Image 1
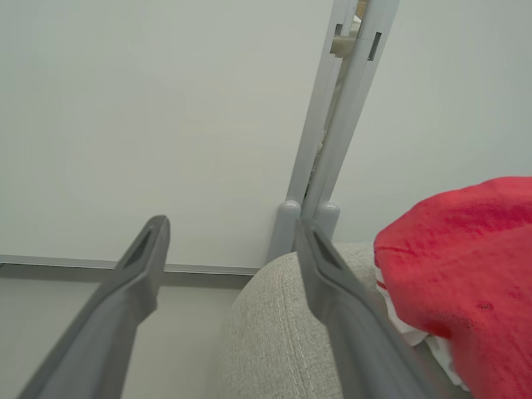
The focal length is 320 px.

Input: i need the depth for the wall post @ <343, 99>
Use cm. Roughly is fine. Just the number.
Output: 40
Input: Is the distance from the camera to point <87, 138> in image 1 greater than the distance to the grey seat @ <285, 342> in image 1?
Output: yes
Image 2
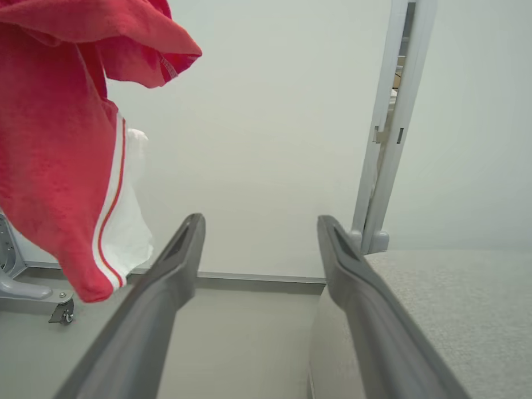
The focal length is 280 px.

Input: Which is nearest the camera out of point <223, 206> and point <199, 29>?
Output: point <199, 29>
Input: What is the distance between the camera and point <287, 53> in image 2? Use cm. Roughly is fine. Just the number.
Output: 55
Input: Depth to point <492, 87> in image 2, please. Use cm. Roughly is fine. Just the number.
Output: 54
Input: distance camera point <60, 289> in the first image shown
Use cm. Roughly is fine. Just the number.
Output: 54
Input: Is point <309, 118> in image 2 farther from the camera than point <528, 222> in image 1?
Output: yes
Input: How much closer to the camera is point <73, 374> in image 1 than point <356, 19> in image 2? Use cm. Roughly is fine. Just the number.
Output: 47
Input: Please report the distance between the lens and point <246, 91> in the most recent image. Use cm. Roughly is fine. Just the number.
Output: 58
